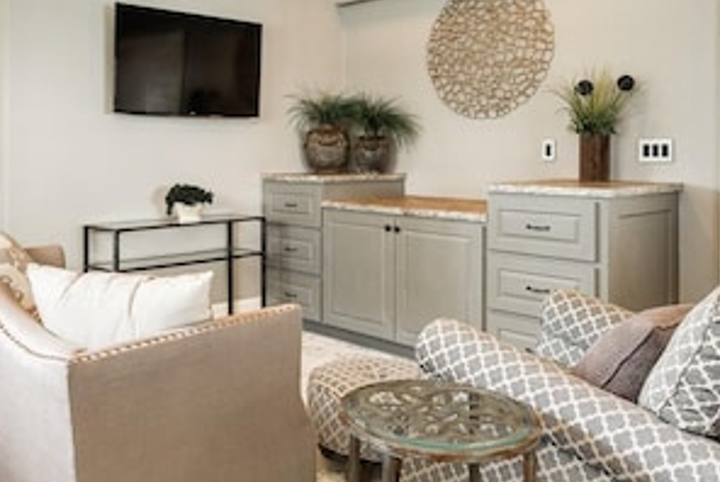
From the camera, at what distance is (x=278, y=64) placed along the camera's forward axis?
191 inches

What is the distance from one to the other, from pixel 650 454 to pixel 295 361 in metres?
0.82

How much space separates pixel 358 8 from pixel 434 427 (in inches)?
164

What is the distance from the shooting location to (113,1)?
392 cm

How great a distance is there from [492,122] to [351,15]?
4.72 feet

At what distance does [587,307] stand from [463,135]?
2.43 meters

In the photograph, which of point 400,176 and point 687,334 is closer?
point 687,334

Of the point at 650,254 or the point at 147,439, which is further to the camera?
the point at 650,254

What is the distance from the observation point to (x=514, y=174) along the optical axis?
176 inches

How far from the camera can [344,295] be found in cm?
444

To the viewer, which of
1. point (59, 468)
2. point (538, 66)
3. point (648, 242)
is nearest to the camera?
point (59, 468)

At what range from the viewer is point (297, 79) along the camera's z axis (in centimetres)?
500

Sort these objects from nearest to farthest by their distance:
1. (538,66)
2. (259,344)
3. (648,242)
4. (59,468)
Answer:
1. (59,468)
2. (259,344)
3. (648,242)
4. (538,66)

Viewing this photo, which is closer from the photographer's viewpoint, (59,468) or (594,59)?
(59,468)

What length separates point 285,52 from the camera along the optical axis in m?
4.89

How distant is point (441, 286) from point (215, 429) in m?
2.40

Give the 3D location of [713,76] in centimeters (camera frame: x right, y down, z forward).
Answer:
(169, -81, 366)

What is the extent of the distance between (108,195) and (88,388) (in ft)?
9.17

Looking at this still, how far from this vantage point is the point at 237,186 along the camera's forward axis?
15.5 feet

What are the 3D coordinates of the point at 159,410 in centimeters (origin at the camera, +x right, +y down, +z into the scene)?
(-44, 36, 159)

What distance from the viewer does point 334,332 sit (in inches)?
181

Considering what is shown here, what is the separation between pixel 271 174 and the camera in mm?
4874

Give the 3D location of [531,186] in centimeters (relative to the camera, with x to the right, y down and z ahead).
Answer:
(80, -27, 356)
